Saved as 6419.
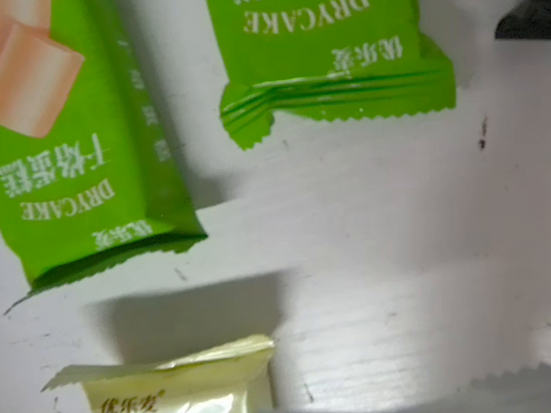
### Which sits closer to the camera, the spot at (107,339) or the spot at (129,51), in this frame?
spot at (129,51)

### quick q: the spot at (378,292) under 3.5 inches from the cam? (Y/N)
N

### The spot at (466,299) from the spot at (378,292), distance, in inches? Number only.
0.9

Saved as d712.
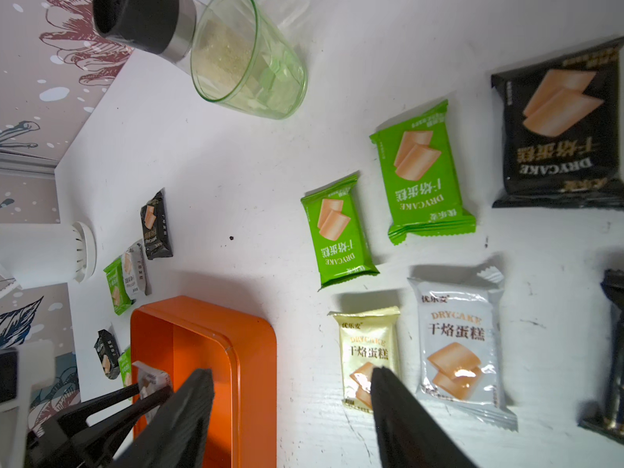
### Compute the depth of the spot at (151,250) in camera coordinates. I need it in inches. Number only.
14.3

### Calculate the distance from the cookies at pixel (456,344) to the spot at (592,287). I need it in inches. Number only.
2.9

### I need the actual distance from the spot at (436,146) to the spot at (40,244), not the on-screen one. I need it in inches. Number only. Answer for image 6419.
3.8

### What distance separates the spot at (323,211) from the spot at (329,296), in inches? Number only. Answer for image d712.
2.8

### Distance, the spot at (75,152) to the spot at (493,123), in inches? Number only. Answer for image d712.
29.3

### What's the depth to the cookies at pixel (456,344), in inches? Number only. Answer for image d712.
7.0

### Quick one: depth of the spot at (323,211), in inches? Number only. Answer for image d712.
8.6

